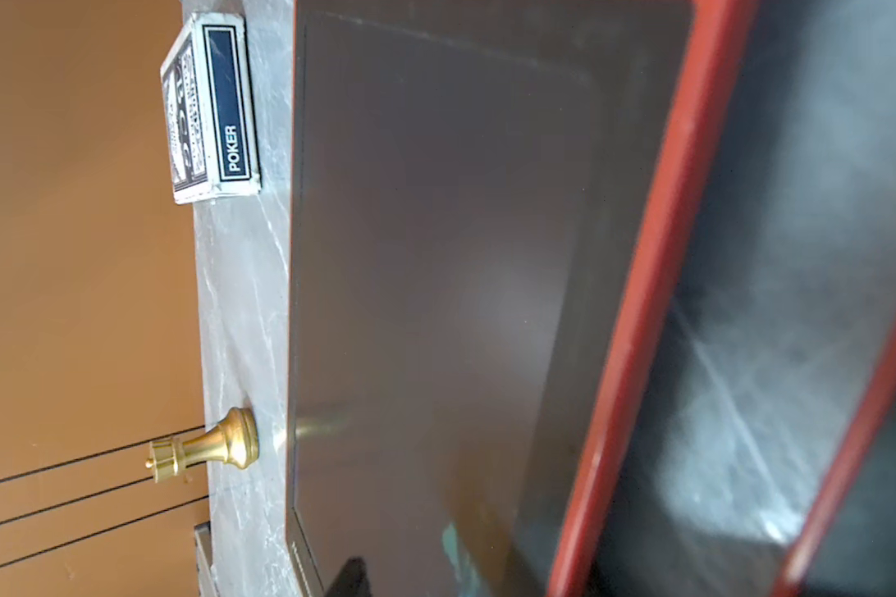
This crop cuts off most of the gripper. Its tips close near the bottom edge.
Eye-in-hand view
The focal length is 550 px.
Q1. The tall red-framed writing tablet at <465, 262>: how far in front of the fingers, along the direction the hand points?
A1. 1.2 in

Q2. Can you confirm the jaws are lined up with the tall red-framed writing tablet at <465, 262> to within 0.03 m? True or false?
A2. false

